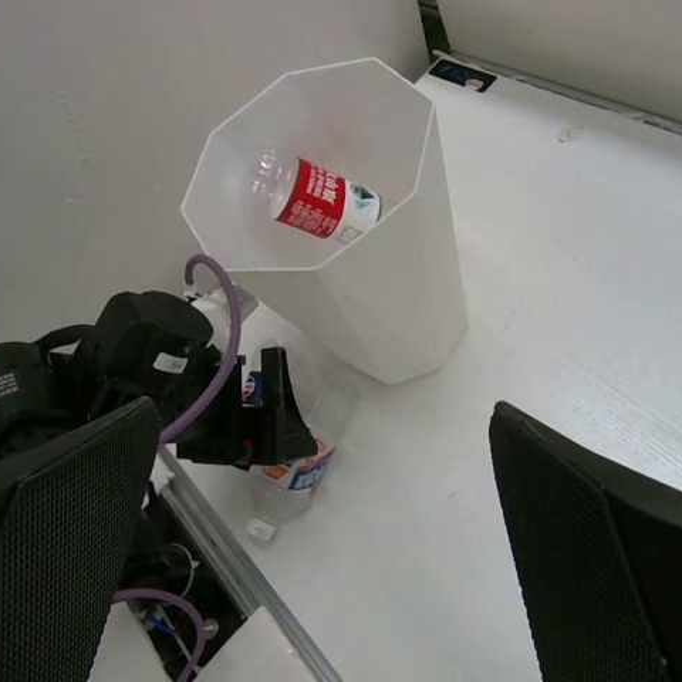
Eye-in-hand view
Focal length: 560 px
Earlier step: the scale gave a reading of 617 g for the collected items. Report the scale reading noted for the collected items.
The scale reading was 617 g.
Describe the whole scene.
A white, many-sided bin stands on a white surface with a clear plastic bottle with a red and white label inside it. Beside the bin, a black robotic gripper with a purple cable is at another clear plastic bottle. Two dark, textured gripper fingers frame the lower left and right of the view.
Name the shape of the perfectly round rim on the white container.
The rim is angular, not round.
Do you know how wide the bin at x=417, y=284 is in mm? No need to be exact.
266 millimeters
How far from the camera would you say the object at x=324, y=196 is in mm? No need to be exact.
514 millimeters
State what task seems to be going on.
Putting plastic bottles into a bin.
